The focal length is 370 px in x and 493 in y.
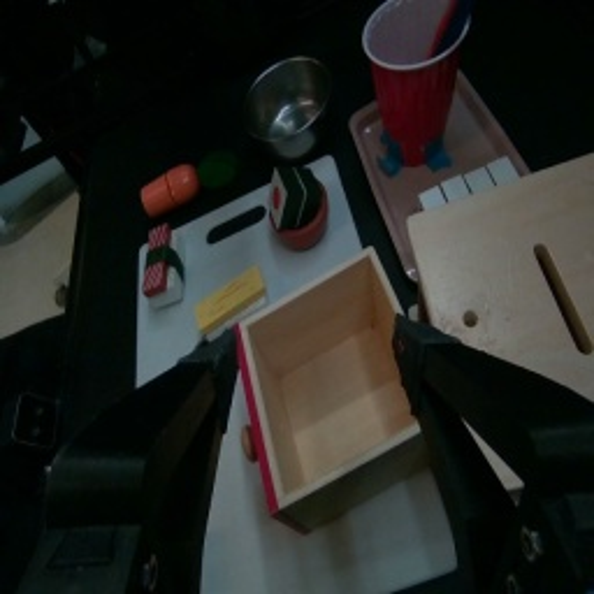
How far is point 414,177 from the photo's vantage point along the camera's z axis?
403 mm

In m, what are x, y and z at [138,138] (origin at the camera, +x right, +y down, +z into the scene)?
(-0.268, -0.203, 0.611)

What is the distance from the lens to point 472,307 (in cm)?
22.3

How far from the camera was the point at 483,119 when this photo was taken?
1.330 feet

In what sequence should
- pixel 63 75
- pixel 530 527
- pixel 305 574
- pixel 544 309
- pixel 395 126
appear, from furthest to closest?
pixel 63 75 > pixel 395 126 > pixel 305 574 > pixel 544 309 > pixel 530 527

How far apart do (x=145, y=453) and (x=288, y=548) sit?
0.25 meters

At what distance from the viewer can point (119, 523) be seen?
2.76 inches

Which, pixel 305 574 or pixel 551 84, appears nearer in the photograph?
pixel 305 574

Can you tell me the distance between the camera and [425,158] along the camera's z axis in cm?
39.9

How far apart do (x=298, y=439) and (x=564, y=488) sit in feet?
0.86

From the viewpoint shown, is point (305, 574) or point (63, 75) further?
point (63, 75)

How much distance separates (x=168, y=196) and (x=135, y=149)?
0.18 metres

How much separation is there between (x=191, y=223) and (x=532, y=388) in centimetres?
44.4

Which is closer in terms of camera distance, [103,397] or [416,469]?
[416,469]

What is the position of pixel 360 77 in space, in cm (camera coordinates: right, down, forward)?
(9.1, -23.3, 51.2)

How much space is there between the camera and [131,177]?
56.9 centimetres

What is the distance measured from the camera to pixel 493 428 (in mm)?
83

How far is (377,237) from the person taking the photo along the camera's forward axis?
38.8 cm

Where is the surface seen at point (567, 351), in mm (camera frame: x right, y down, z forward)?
(148, 22, 197)

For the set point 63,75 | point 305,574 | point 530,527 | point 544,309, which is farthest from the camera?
point 63,75

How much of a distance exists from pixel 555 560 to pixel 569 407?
0.02 meters

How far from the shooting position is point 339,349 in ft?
1.13

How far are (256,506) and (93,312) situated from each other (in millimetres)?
300
